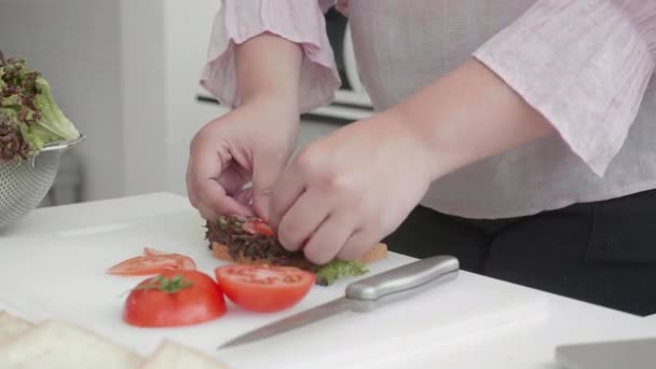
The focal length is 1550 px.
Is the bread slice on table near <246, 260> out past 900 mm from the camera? Yes
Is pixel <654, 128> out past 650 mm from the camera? Yes
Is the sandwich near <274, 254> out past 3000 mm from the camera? No
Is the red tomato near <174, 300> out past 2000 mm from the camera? No
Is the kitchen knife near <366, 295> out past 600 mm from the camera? Yes
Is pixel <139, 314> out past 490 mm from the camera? Yes
